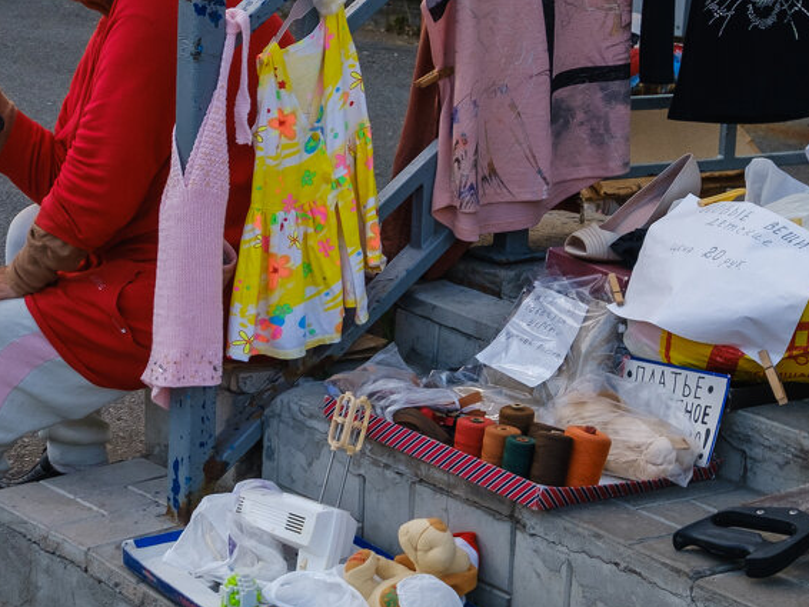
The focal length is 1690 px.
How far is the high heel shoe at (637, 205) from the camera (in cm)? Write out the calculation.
Edges: (567, 253), (696, 162)
True size parallel to the image plane ≈ 37.5 cm
Size in pixels = √((696 - 567)² + (253 - 162)²) = 158 px
Depth = focal length × true size / size in pixels = 1690 × 37.5 / 158 = 401.1 cm
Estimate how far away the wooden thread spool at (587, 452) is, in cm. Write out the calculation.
Edges: (587, 425), (587, 486)
True size parallel to the image plane ≈ 11.5 cm
Size in pixels = 486 - 425 = 61 px
Depth = focal length × true size / size in pixels = 1690 × 11.5 / 61 = 318.6 cm
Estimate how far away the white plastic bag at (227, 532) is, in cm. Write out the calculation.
Edges: (163, 558), (285, 559)
True size parallel to the image plane ≈ 25.1 cm
Size in pixels = √((285 - 163)² + (559 - 558)²) = 122 px
Depth = focal length × true size / size in pixels = 1690 × 25.1 / 122 = 347.7 cm
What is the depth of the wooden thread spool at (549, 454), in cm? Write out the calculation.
Edges: (551, 425), (551, 485)
True size parallel to the image plane ≈ 11.5 cm
Size in pixels = 485 - 425 = 60 px
Depth = focal length × true size / size in pixels = 1690 × 11.5 / 60 = 323.9 cm
